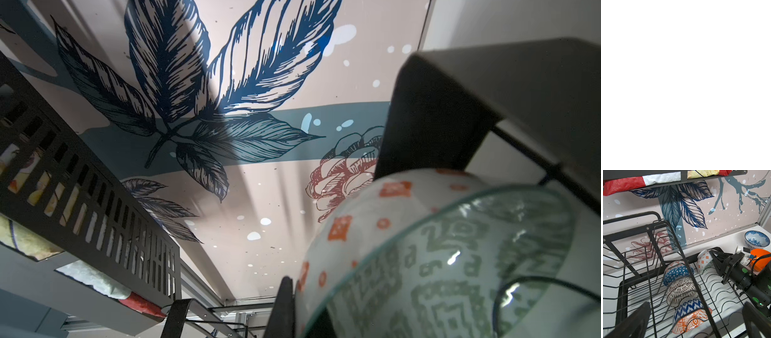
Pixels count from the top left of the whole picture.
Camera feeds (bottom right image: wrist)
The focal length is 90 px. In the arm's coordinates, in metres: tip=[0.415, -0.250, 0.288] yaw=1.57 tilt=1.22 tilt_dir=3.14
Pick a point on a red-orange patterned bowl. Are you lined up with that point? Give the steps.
Red-orange patterned bowl: at (689, 316)
Going straight down, the gripper lands at: (694, 333)
Gap right in the image ≈ -0.014 m
Gap up in the image ≈ 0.021 m
Image right, in the arm's axes = (cos(yaw), sin(yaw)) = (cos(1.57), sin(1.57)) = (0.001, 1.000)
Image up, in the arm's axes = (-sin(yaw), cos(yaw)) = (-1.000, 0.001)
Move = gap right * image right + gap up * image up = -0.014 * (0.001, 1.000) + 0.021 * (-1.000, 0.001) = (-0.021, -0.014) m
Goal = tip + move = (0.415, -0.250) + (-0.021, -0.014) = (0.394, -0.264) m
Length of the move = sqrt((-0.021)^2 + (-0.014)^2) = 0.025 m
Lined up (within 0.02 m)? 0.025 >= 0.02, so no
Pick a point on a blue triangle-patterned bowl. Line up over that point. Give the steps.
Blue triangle-patterned bowl: at (676, 271)
Going straight down, the gripper lands at: (694, 333)
Gap right in the image ≈ -0.060 m
Gap up in the image ≈ 0.138 m
Image right, in the arm's axes = (cos(yaw), sin(yaw)) = (cos(1.57), sin(1.57)) = (0.001, 1.000)
Image up, in the arm's axes = (-sin(yaw), cos(yaw)) = (-1.000, 0.001)
Move = gap right * image right + gap up * image up = -0.060 * (0.001, 1.000) + 0.138 * (-1.000, 0.001) = (-0.138, -0.060) m
Goal = tip + move = (0.415, -0.250) + (-0.138, -0.060) = (0.277, -0.310) m
Length of the move = sqrt((-0.138)^2 + (-0.060)^2) = 0.150 m
Lined up already (within 0.02 m)? 0.150 >= 0.02, so no
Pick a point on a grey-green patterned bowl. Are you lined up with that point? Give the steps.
Grey-green patterned bowl: at (703, 259)
Going straight down, the gripper lands at: (694, 333)
Gap right in the image ≈ 0.030 m
Gap up in the image ≈ 0.186 m
Image right, in the arm's axes = (cos(yaw), sin(yaw)) = (cos(1.57), sin(1.57)) = (0.001, 1.000)
Image up, in the arm's axes = (-sin(yaw), cos(yaw)) = (-1.000, 0.001)
Move = gap right * image right + gap up * image up = 0.030 * (0.001, 1.000) + 0.186 * (-1.000, 0.001) = (-0.186, 0.030) m
Goal = tip + move = (0.415, -0.250) + (-0.186, 0.030) = (0.229, -0.220) m
Length of the move = sqrt((-0.186)^2 + 0.030^2) = 0.188 m
Lined up (within 0.02 m)? 0.188 >= 0.02, so no
